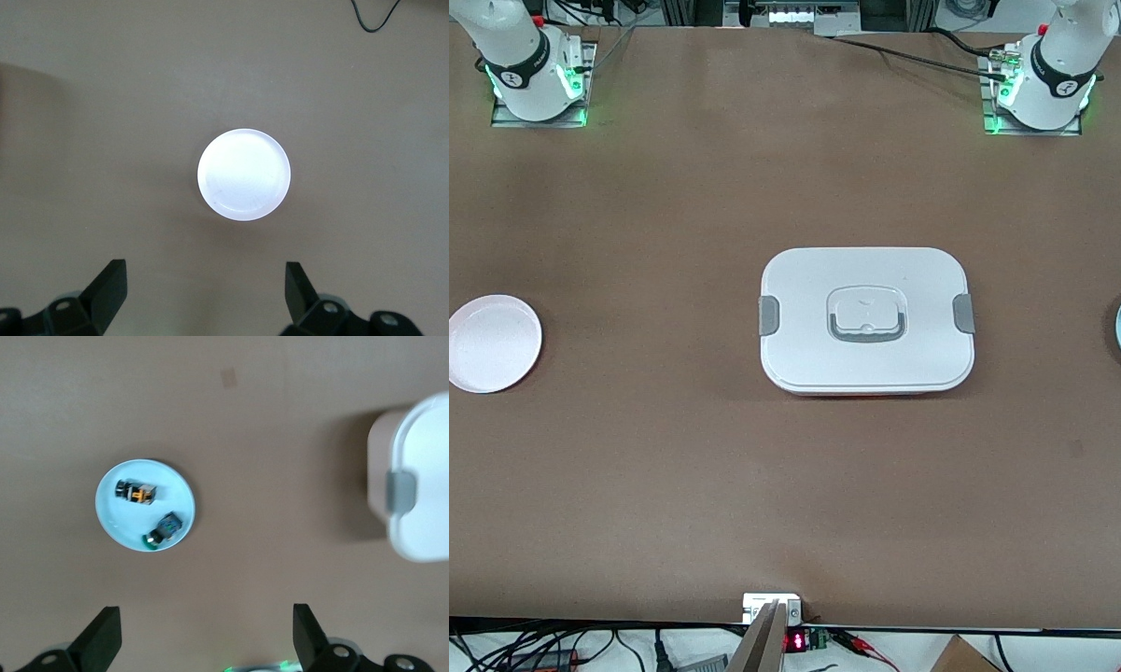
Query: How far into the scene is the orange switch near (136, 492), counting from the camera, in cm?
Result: The depth is 52.9 cm.
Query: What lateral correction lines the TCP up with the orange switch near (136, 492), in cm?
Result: Estimate: 15.5 cm to the left.
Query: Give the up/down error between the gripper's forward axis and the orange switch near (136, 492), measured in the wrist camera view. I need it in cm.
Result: The orange switch near (136, 492) is 4.3 cm up.
